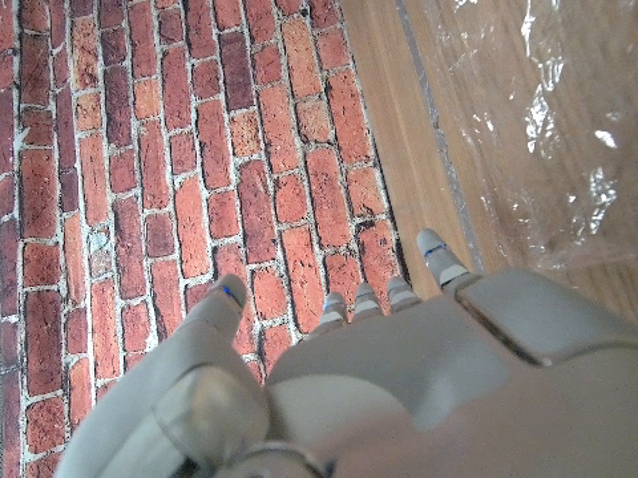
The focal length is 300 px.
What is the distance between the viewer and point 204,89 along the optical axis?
0.623m

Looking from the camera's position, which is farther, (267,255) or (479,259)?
(267,255)

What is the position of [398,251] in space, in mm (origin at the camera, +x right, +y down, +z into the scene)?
(140, 21, 520)

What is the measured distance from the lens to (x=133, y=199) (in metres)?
0.604

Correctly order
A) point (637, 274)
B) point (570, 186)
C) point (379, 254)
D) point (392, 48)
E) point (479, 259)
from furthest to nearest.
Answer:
point (379, 254) → point (392, 48) → point (479, 259) → point (570, 186) → point (637, 274)

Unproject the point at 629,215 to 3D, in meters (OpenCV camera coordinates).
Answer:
(0.119, -0.008, 0.113)

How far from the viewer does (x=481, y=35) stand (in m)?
0.180

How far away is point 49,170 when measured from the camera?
65.5cm

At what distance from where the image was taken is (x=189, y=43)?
648 mm

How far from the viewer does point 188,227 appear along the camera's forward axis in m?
0.576

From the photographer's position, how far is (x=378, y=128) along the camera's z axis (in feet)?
1.669

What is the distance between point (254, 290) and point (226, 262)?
0.074 metres

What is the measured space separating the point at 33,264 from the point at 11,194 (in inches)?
5.95

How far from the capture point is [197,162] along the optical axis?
596 mm

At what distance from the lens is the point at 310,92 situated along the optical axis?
0.591 metres

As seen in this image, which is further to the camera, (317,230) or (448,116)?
(317,230)

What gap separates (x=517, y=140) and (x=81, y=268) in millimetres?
747

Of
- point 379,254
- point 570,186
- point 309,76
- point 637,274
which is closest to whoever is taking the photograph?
point 637,274

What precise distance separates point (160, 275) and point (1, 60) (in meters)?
0.621

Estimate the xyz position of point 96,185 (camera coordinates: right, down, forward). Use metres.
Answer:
(-0.465, -0.102, 0.623)

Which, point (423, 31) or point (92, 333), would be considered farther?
point (92, 333)

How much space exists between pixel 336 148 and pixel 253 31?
1.002ft

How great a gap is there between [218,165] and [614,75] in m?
0.575
